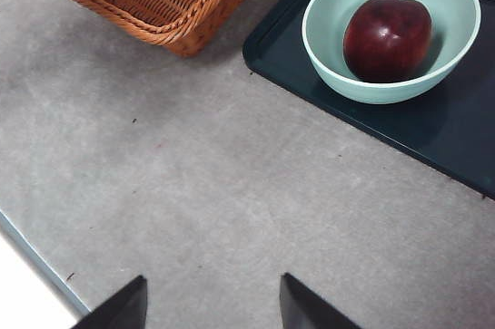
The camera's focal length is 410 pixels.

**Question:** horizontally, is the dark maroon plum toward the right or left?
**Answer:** Right.

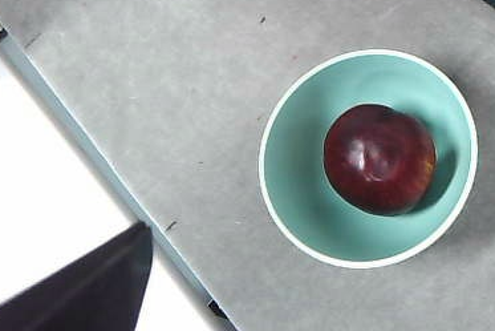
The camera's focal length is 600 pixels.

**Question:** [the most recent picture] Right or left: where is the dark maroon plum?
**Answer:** Right.

